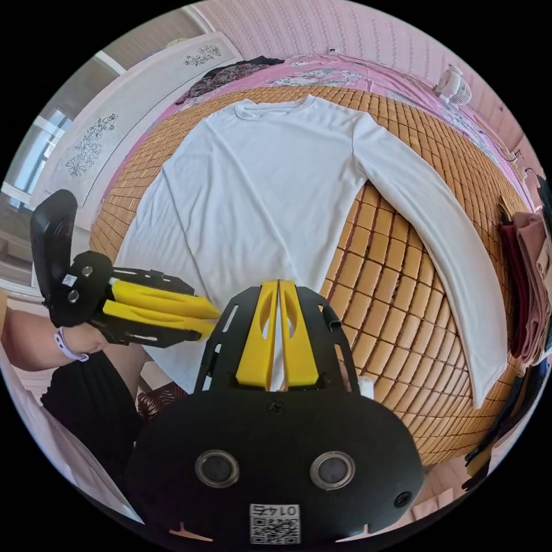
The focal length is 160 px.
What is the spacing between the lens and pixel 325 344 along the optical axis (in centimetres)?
7.1

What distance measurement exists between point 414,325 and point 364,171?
0.205 m

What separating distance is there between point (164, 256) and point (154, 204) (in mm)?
143

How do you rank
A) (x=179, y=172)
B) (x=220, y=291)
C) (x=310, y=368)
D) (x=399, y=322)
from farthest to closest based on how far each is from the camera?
(x=179, y=172) → (x=220, y=291) → (x=399, y=322) → (x=310, y=368)

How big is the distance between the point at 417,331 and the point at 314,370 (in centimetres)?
15.6

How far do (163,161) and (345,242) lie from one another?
50.4 centimetres

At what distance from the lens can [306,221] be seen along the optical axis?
18.6 cm

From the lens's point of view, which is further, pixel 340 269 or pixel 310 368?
pixel 340 269

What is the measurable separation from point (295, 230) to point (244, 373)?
0.545 ft

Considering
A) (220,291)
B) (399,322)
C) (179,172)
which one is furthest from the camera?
(179,172)

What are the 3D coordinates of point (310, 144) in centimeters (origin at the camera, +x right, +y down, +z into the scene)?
(5.5, -22.2, 20.3)

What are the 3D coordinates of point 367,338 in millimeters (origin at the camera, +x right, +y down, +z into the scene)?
(94, 58, 147)

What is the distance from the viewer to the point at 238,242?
20.0 centimetres

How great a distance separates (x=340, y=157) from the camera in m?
0.188

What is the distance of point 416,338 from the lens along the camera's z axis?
0.131 m

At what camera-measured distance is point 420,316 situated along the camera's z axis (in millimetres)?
133

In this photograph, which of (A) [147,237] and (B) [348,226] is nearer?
(B) [348,226]

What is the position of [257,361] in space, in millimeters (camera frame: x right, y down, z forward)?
(-8, 34, 64)

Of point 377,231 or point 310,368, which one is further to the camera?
point 377,231

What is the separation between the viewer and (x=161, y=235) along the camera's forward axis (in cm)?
24.2

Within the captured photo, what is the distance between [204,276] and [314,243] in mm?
146

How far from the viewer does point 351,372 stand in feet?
0.192

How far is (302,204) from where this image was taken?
19.1 cm
